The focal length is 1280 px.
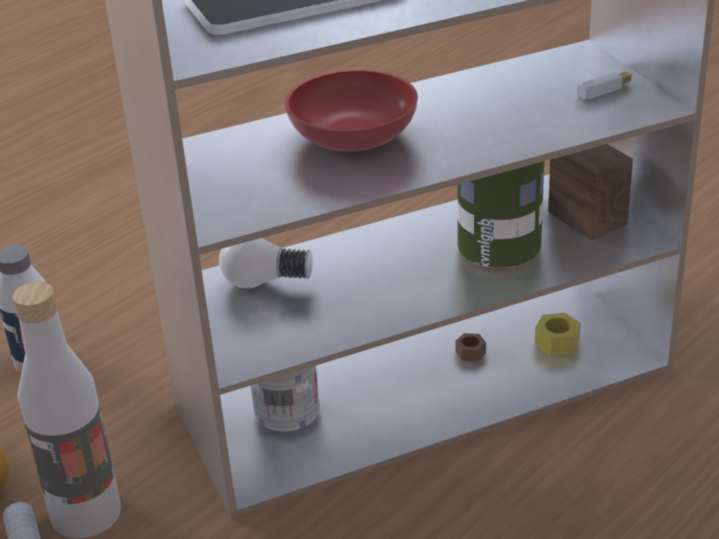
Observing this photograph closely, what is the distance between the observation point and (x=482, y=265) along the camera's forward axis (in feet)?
3.662

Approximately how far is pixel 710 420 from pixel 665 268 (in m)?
0.142

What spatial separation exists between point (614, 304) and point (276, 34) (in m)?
0.521

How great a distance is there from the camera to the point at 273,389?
112.3 cm

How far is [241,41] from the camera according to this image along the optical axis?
2.951ft

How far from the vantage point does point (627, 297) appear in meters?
1.244

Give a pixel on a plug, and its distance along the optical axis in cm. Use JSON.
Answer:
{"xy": [602, 85], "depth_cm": 108.3}

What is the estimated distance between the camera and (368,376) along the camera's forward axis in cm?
121.6

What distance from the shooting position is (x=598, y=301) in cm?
129.5

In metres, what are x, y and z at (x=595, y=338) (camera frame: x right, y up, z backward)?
(0.229, -0.067, -1.246)

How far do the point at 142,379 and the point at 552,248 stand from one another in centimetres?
41.4

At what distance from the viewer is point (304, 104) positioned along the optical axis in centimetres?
106.3

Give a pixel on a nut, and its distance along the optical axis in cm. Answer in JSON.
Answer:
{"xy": [470, 347], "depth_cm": 122.3}

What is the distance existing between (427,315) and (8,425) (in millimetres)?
418

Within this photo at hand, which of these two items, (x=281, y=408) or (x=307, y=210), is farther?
(x=281, y=408)

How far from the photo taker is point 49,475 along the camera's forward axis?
1.035 metres

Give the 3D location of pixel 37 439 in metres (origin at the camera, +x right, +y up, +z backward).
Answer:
(-0.254, -0.134, -1.014)

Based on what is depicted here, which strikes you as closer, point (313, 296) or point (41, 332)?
point (41, 332)

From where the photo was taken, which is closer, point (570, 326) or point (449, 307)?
point (449, 307)
